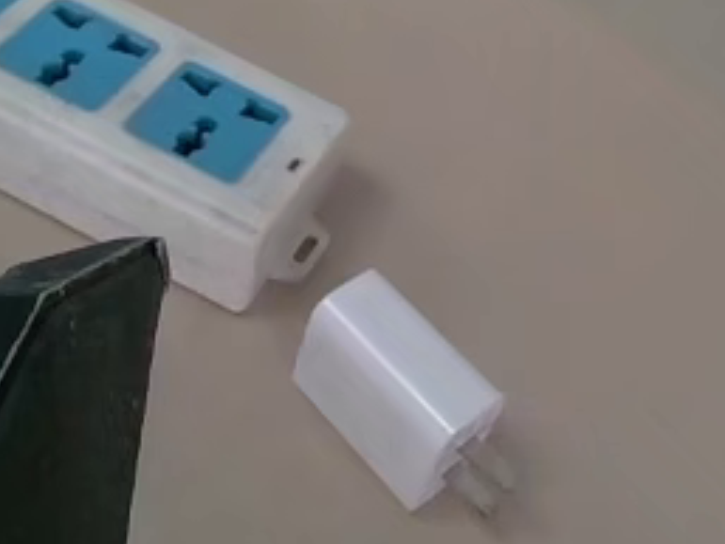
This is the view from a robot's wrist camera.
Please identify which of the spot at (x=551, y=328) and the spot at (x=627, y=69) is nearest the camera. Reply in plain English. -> The spot at (x=551, y=328), by the look of it.
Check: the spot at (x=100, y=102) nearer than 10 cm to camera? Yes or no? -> no
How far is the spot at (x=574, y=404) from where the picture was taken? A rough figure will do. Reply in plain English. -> About 31 cm from the camera.
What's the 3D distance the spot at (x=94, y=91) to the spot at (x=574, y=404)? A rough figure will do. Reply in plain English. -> Roughly 15 cm in a straight line.
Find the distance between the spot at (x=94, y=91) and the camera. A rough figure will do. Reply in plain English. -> Roughly 29 cm from the viewpoint.
